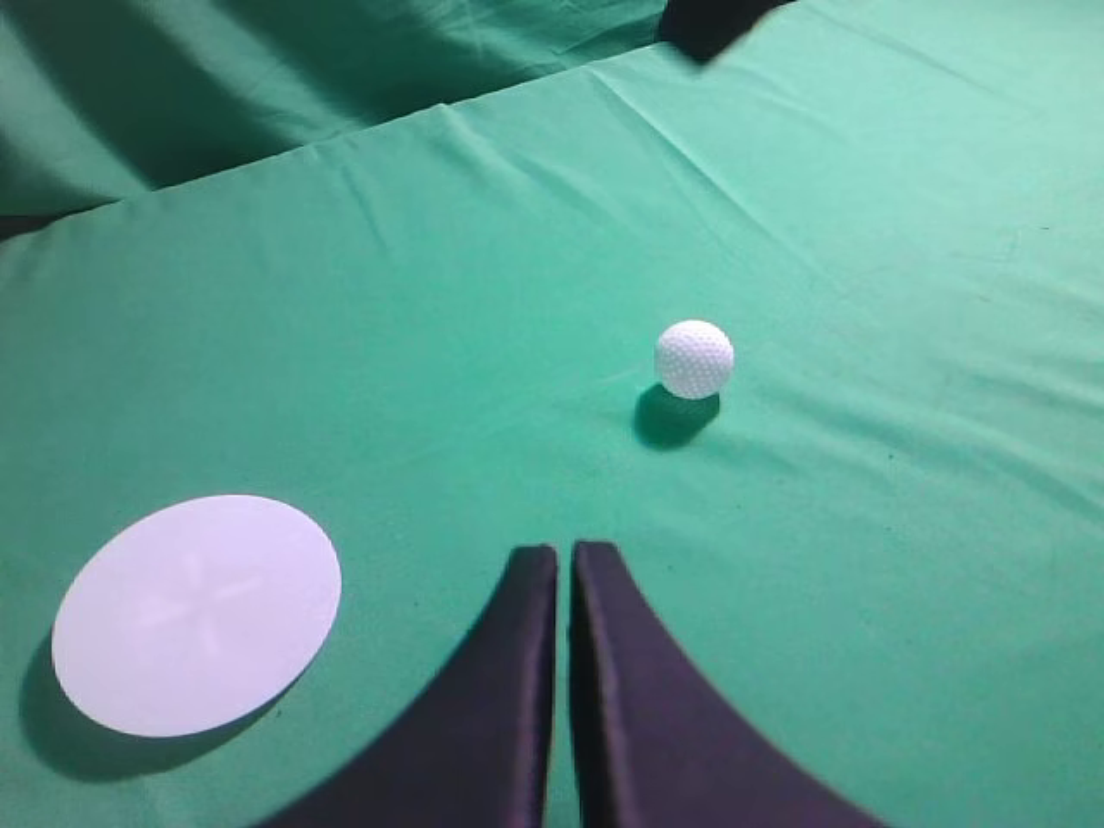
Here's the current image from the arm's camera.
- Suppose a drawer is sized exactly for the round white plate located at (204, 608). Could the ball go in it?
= yes
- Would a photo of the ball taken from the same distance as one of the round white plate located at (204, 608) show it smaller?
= yes
